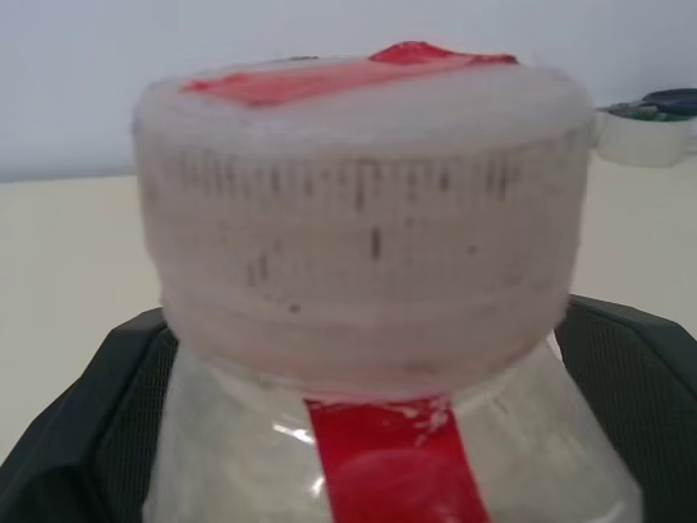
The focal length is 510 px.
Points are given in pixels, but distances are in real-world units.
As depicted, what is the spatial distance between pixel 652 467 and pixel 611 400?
1.1 centimetres

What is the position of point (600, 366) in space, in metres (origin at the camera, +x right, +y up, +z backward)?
(0.040, -0.016, -0.079)

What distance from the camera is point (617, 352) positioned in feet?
0.246

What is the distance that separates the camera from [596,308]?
0.267ft

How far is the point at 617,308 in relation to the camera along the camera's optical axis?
82 mm

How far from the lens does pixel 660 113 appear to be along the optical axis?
0.491 metres

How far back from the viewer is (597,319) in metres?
0.080

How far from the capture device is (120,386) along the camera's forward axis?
63 mm

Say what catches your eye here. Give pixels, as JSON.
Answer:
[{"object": "pale cap", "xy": [361, 203]}]

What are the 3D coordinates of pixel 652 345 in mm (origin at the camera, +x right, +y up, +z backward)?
(42, -12, -70)

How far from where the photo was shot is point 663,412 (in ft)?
0.215

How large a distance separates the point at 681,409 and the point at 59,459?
7.5 cm

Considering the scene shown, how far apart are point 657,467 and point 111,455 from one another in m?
0.070

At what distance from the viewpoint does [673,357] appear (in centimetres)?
6.7
